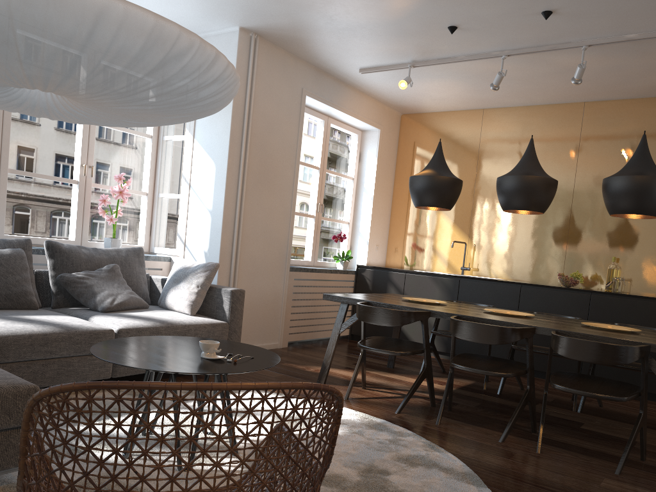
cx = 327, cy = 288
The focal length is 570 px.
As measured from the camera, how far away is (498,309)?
4.23 meters

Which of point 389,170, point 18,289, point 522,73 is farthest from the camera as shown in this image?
point 389,170

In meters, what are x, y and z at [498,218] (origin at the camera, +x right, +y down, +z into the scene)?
(1.91, -0.79, 6.32)

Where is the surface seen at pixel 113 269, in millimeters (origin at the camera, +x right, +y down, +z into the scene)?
(-1598, -143, 4226)

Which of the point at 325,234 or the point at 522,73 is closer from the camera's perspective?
the point at 522,73

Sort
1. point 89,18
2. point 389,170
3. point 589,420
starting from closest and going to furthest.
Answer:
point 89,18, point 589,420, point 389,170

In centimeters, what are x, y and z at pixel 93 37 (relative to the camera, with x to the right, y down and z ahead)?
(-67, -72, 163)

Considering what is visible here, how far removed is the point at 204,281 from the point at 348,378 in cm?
138

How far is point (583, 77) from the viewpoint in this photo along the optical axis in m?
5.12

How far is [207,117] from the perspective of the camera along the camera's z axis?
16.2ft

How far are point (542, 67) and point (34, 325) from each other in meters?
4.50

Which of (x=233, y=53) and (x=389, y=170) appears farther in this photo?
(x=389, y=170)

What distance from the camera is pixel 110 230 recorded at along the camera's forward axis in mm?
50303

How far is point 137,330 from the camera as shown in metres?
3.57

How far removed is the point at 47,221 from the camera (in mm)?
48280

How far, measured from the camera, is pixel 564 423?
3833 mm

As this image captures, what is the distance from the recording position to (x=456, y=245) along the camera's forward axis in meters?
6.61

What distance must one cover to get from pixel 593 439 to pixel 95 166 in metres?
52.4

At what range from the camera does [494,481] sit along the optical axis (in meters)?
2.67

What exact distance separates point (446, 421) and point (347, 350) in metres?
2.35

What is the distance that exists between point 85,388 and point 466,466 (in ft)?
7.21

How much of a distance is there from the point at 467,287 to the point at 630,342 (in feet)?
8.93
